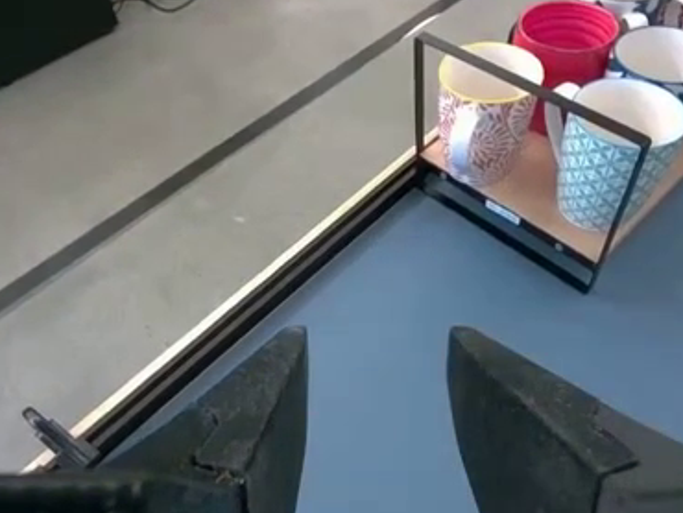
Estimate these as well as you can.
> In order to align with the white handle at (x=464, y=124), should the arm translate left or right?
Right.
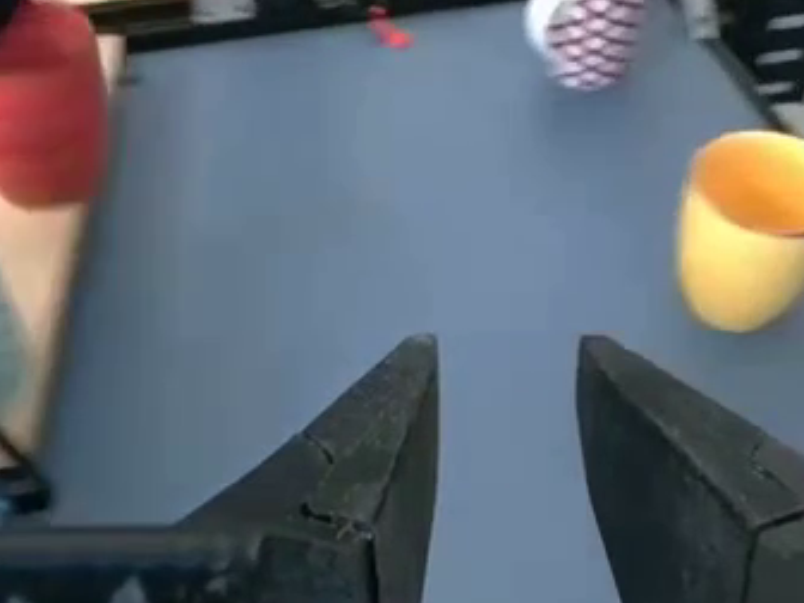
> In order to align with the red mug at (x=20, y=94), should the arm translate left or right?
Left.
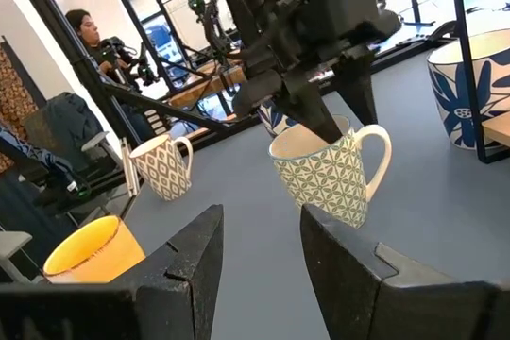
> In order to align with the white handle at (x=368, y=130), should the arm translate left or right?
Right.
